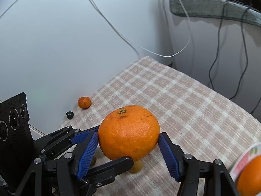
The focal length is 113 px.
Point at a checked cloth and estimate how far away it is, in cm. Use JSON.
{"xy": [190, 117], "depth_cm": 19.2}
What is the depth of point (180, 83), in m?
0.25
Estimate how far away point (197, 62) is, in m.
0.37
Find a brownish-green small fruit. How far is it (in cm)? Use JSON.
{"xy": [136, 169], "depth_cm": 16.0}
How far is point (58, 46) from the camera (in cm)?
21.6
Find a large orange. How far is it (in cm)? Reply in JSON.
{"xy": [129, 131], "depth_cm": 10.2}
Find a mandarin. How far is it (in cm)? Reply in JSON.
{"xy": [84, 102], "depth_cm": 29.8}
